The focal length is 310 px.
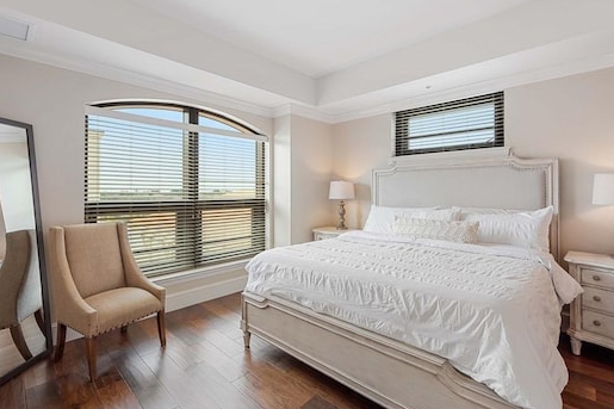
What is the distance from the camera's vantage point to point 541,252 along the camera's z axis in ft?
7.83

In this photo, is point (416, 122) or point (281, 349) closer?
point (281, 349)

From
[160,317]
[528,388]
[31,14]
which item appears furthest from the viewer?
[160,317]

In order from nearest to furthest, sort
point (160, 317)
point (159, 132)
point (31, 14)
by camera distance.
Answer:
point (31, 14) < point (160, 317) < point (159, 132)

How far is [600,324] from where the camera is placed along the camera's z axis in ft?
7.61

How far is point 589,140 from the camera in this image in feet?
8.84

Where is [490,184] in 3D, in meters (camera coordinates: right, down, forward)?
(1.92, -0.22, 3.17)

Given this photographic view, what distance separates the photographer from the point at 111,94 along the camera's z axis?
2904mm

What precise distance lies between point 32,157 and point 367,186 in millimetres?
3543

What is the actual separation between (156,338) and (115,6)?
2754 mm

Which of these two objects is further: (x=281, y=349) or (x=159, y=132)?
(x=159, y=132)

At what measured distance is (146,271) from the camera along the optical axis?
3298mm

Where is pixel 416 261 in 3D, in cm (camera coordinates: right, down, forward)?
(76, 39, 214)

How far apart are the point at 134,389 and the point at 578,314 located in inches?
129

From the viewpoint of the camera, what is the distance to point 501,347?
4.35 ft

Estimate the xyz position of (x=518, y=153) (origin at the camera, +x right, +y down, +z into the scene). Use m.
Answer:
(2.15, -0.53, 3.07)

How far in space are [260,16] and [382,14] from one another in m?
1.06

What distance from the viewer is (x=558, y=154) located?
9.36 feet

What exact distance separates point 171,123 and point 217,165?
73 centimetres

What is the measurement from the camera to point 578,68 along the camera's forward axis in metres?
2.69

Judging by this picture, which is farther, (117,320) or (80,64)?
(80,64)

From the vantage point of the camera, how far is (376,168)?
164 inches

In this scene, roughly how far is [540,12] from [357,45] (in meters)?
1.57
